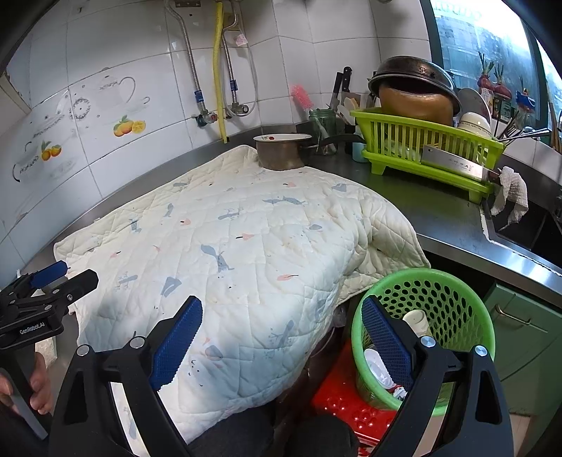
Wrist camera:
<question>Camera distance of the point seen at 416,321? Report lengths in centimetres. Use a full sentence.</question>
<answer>The point seen at 416,321 lies at roughly 35.6 centimeters from the camera.</answer>
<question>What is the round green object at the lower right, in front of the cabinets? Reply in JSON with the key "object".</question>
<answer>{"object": "plastic basket"}</answer>
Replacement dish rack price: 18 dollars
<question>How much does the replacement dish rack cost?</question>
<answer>18 dollars</answer>
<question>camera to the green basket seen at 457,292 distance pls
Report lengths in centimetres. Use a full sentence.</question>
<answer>In camera coordinates, the green basket seen at 457,292 has a depth of 30.0 centimeters.</answer>
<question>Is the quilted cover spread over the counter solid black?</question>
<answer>No, the quilted cover is mostly white with a scattered pattern.</answer>
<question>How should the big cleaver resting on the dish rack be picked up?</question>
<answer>Grip it firmly by the handle and keep clear of the blade's edge.</answer>
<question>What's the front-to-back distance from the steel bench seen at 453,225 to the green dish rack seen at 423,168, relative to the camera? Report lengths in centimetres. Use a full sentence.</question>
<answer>The green dish rack seen at 423,168 is farther from the camera than the steel bench seen at 453,225 by 9.6 centimeters.</answer>
